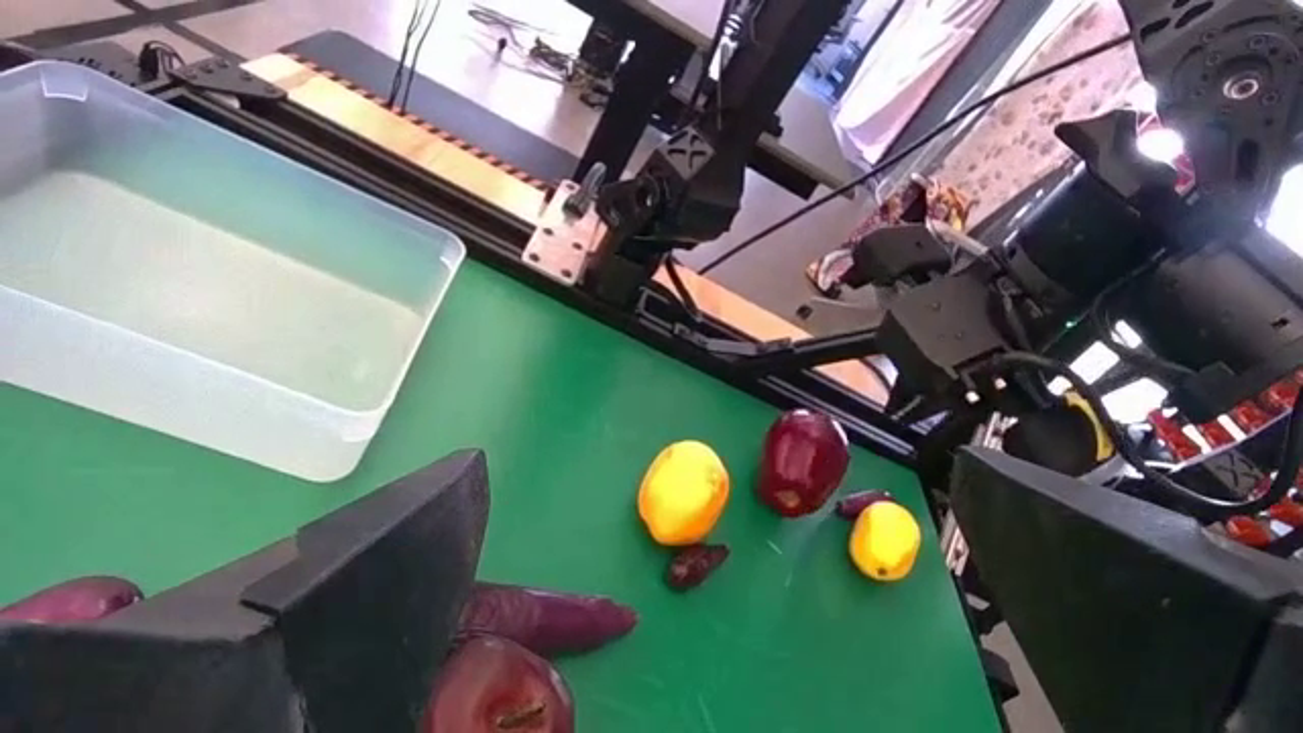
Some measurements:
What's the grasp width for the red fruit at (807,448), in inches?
Around 2.5 in, I'd say.
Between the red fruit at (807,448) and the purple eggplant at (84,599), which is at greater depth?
It would be the red fruit.
